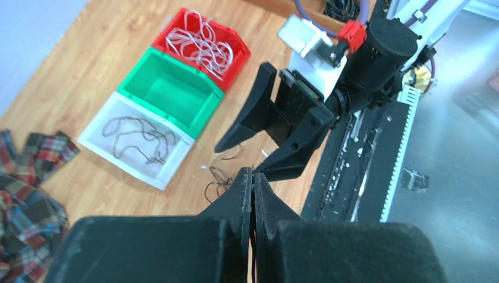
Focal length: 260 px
Which way across the photo must the plaid cloth near (33, 217) be dragged so that it reaches the green plastic bin near (170, 88)? Answer right or left.
right

Looking at the gripper camera image, is the green plastic bin near (170, 88) wider than 8 cm? (yes/no)
yes

Image-space vertical direction needed to move the plaid cloth near (33, 217) onto the green plastic bin near (170, 88): up or down?
up

